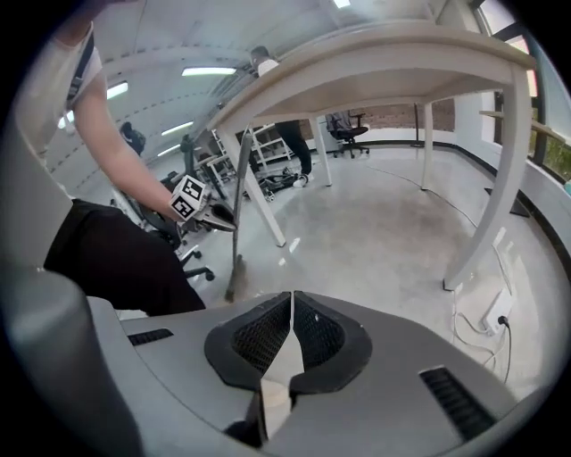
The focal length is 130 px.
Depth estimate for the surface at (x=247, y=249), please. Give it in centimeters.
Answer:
~91.9 cm
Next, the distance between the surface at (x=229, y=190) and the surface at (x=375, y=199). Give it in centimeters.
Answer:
~262.5 cm
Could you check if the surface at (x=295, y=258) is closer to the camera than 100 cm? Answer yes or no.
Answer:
Yes
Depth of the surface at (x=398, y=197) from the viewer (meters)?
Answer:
~0.853 m
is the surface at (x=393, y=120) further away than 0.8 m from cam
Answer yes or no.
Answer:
Yes
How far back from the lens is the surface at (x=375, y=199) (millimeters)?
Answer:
~921 mm
